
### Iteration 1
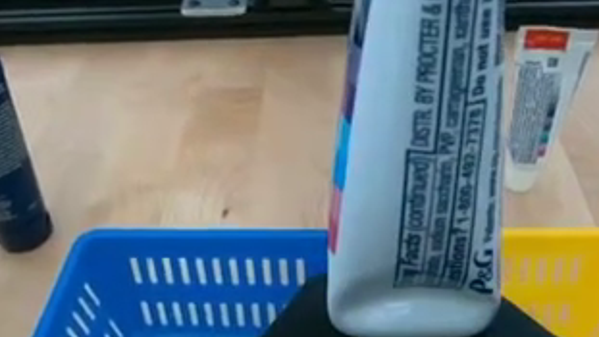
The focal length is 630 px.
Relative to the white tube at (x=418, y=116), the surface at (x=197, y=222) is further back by 0.270 m.

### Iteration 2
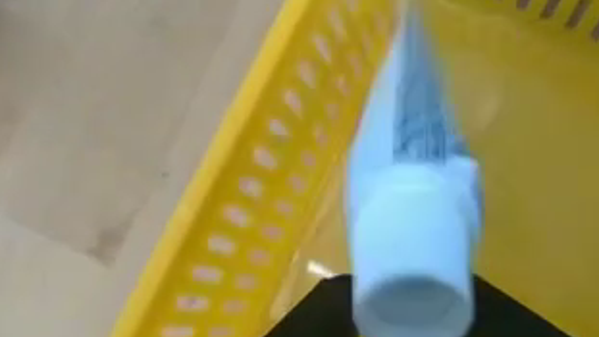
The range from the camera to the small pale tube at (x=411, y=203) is 0.084 m.

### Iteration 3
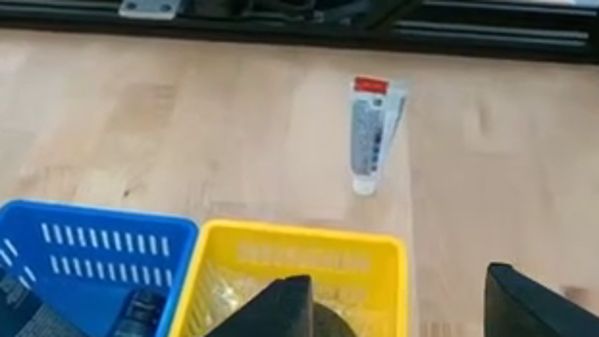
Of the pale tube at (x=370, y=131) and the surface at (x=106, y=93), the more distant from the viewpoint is the surface at (x=106, y=93).
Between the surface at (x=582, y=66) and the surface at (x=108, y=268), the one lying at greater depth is the surface at (x=582, y=66).
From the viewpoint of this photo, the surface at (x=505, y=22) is 0.582 m away.

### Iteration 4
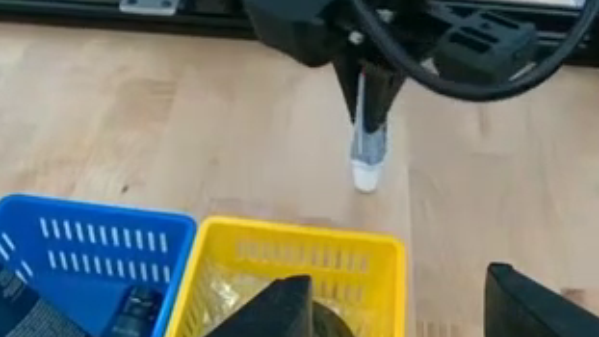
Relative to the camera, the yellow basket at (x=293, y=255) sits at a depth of 0.350 m.

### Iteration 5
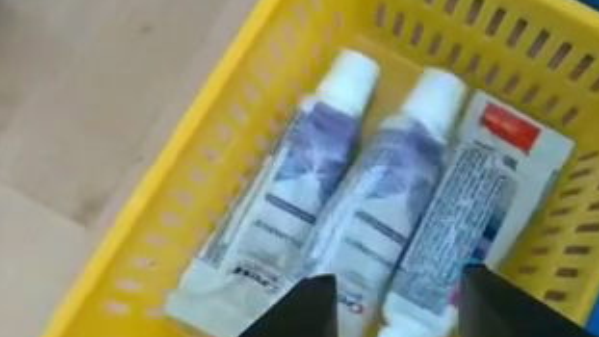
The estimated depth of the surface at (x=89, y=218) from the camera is 0.218 m.

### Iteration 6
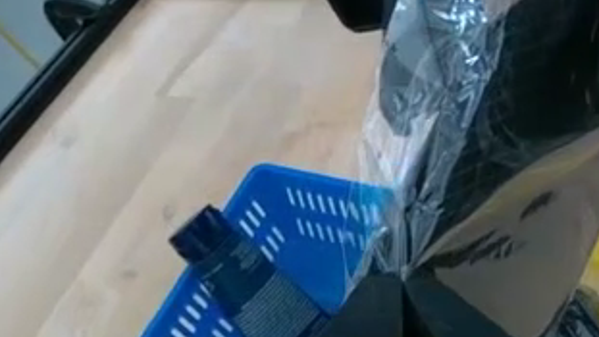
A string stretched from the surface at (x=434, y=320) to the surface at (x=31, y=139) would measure 0.538 m.
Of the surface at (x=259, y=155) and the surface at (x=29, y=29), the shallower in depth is the surface at (x=259, y=155).
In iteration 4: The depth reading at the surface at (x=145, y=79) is 0.525 m.
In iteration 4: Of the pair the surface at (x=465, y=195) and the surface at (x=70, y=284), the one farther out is the surface at (x=465, y=195).
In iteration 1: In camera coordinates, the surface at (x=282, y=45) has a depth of 0.475 m.
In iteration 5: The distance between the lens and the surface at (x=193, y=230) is 0.191 m.
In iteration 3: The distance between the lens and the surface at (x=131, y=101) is 0.512 m.
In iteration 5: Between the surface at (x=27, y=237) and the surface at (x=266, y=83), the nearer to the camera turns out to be the surface at (x=266, y=83).
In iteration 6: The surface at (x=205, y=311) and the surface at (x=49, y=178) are 0.242 m apart.
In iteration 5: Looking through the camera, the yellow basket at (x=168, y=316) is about 0.197 m away.
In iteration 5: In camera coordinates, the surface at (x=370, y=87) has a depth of 0.198 m.
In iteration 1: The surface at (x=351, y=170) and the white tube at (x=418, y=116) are 0.010 m apart.
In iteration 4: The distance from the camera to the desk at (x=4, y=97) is 0.507 m.
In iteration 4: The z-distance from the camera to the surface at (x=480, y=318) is 0.371 m.
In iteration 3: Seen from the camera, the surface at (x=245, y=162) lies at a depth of 0.463 m.
